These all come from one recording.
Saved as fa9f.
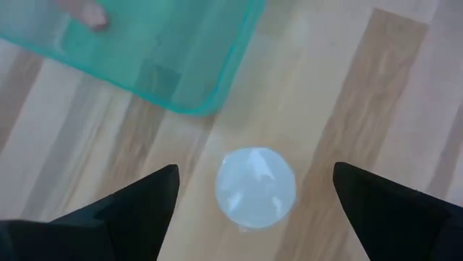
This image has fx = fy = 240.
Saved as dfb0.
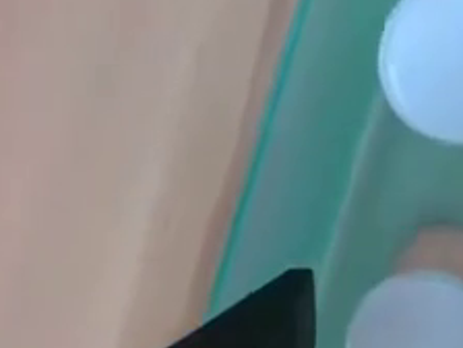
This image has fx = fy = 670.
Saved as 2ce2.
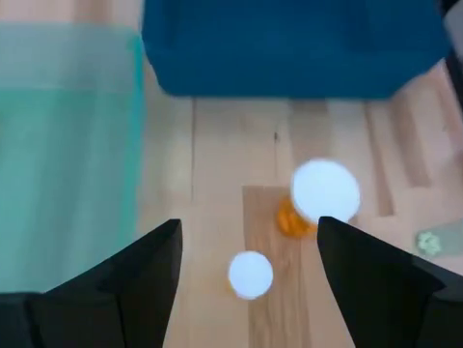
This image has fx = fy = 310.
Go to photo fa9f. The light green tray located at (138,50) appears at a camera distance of 21.5 centimeters.
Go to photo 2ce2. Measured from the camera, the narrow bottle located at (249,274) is 18.1 centimeters away.
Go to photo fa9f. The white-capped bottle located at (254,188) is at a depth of 13.4 centimeters.
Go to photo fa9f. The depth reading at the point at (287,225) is 19.4 centimeters.
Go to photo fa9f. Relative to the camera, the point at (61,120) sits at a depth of 21.7 centimeters.
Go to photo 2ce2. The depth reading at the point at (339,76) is 27.9 centimeters.
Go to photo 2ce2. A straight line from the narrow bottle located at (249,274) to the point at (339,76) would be 19.3 centimeters long.
